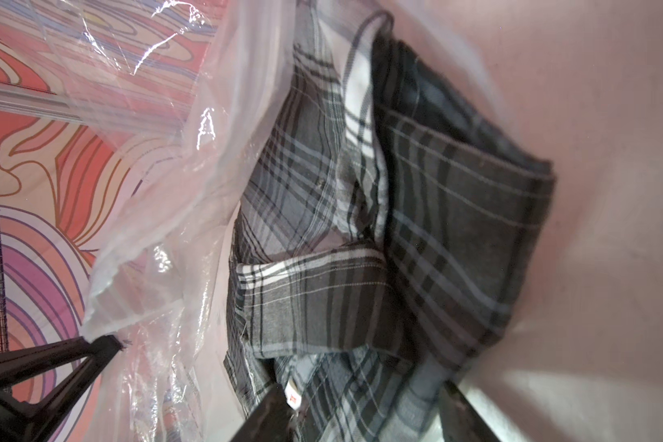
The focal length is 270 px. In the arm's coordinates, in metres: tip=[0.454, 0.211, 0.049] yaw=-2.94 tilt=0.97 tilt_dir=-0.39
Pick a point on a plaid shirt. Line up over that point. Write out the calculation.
Plaid shirt: pixel (427, 252)
Where the gripper would land: (401, 383)
Gap right in the image ≈ 0.008 m
Gap up in the image ≈ 0.047 m
Image right, in the arm's axes = (cos(yaw), sin(yaw)) = (cos(-2.94), sin(-2.94)) = (-0.980, -0.200)
Image up, in the arm's axes = (-sin(yaw), cos(yaw)) = (0.200, -0.980)
Move = gap right · image right + gap up · image up = 0.008 · (-0.980, -0.200) + 0.047 · (0.200, -0.980) = (0.002, -0.048) m
New position = tip + move = (0.454, 0.211) + (0.002, -0.048) = (0.456, 0.163) m
Distance to move = √(0.002² + (-0.048)²) = 0.048 m
Lined up to begin with (within 0.02 m)? 0.048 ≥ 0.02, so no
